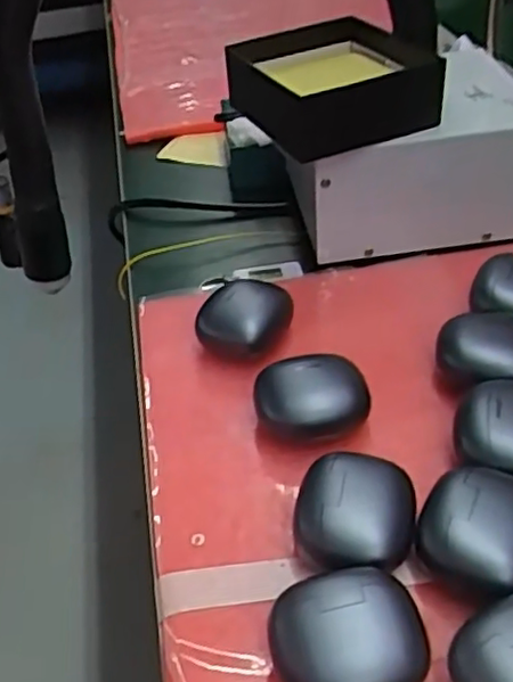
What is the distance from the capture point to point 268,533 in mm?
339

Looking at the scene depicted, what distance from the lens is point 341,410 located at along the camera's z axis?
1.200ft

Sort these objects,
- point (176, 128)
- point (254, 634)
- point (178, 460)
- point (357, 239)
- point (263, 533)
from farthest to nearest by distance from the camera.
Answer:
point (176, 128)
point (357, 239)
point (178, 460)
point (263, 533)
point (254, 634)

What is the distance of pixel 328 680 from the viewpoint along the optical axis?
0.265m

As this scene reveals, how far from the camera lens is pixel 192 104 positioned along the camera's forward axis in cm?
71.8

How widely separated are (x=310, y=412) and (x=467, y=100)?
0.820 feet

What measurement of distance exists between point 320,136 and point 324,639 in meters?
0.276

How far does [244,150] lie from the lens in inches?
23.66

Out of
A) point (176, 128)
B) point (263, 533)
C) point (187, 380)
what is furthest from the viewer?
point (176, 128)

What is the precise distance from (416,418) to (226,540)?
12.3 cm

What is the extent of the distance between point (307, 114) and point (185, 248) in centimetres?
16.3

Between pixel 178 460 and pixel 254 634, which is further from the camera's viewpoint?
pixel 178 460

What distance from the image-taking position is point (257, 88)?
0.430m

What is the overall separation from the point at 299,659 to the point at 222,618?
48mm

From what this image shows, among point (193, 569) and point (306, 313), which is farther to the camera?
point (306, 313)

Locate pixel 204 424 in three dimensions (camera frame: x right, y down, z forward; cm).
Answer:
(-2.8, 4.5, 39.8)

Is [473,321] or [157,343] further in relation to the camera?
[157,343]

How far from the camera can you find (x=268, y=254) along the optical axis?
53.6 centimetres

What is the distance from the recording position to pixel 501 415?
1.127ft

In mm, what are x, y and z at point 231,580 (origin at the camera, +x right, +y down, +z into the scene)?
(-11, 105, 322)

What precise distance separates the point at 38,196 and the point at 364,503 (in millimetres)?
330

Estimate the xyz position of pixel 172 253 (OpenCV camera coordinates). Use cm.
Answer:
(-6.2, -6.5, 54.1)

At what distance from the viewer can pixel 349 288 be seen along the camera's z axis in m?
0.484
